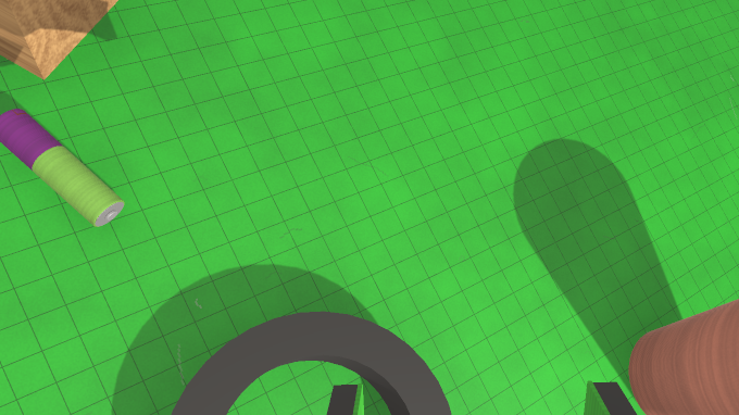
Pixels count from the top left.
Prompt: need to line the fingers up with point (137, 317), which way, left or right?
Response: left

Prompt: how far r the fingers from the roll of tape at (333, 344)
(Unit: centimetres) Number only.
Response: 11.9

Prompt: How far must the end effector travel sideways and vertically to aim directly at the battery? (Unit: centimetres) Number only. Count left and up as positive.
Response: (14.3, 2.3)

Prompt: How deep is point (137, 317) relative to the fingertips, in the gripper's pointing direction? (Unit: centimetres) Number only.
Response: 10.6

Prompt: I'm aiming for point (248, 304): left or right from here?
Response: left

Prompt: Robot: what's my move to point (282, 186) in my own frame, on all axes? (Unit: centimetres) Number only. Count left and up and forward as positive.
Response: (7.0, 0.6, 15.7)

